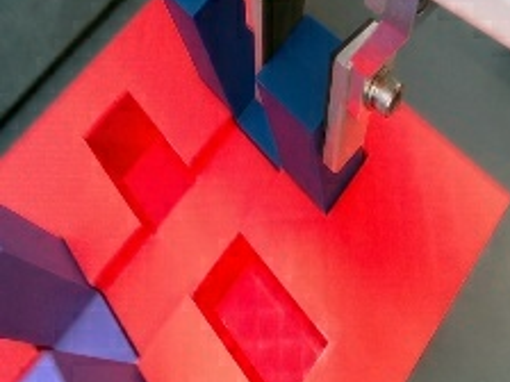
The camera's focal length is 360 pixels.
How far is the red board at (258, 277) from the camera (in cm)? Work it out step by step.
True size ≈ 23.8 cm
Endpoints: (26, 139), (412, 368)
Size in the image = √((412 − 26)² + (368 − 139)²) = 449 px
Distance = focal length × true size / size in the image = 360 × 23.8 / 449 = 19.1 cm
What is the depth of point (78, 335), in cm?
18.7
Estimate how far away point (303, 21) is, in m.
0.146
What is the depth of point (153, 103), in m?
0.215
